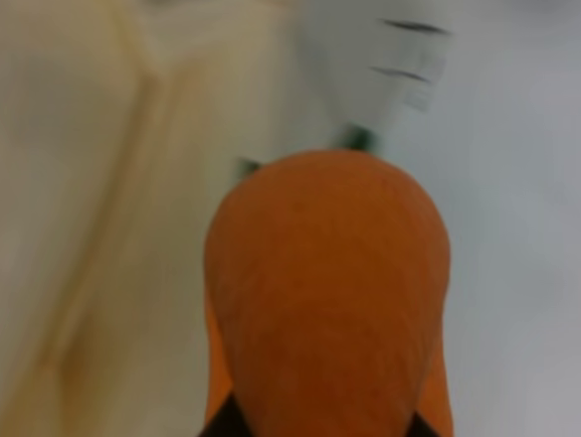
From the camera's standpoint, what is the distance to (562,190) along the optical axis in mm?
317

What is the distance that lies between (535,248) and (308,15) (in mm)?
203

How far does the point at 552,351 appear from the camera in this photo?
30.8 cm

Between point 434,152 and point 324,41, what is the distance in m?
0.105

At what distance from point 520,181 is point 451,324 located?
84 millimetres

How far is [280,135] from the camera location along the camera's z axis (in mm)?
394

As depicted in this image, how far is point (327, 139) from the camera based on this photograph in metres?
0.380

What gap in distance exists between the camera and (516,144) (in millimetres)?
330

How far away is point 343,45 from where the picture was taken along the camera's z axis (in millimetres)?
385

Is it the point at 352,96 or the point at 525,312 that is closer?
the point at 525,312

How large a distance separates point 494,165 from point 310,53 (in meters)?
0.138

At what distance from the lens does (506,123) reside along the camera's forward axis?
33.4 cm

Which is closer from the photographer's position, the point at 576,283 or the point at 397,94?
the point at 576,283

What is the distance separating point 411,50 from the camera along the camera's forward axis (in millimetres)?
363

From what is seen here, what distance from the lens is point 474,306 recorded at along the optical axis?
327 mm

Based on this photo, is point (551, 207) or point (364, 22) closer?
point (551, 207)

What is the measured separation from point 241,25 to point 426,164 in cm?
15.4

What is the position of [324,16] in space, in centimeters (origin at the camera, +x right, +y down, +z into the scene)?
(2.1, -12.8, 39.5)

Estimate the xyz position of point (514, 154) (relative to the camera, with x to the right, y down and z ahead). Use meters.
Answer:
(0.119, -0.034, 0.330)

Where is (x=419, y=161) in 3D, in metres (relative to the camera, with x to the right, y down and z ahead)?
(0.074, -0.032, 0.351)

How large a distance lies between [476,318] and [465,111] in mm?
114
